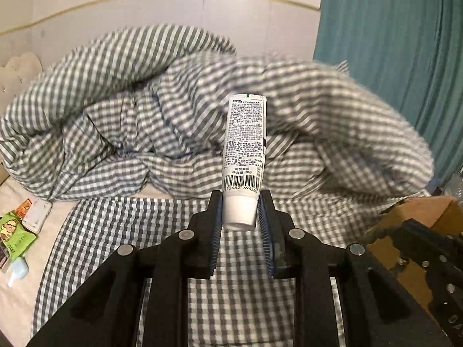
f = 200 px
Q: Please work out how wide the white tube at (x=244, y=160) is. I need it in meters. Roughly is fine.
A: 0.03 m
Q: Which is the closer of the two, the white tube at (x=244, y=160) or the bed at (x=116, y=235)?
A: the white tube
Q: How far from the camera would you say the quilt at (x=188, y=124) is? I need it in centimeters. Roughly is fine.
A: 38 cm
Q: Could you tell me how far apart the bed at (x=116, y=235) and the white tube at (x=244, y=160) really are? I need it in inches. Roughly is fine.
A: 15 in
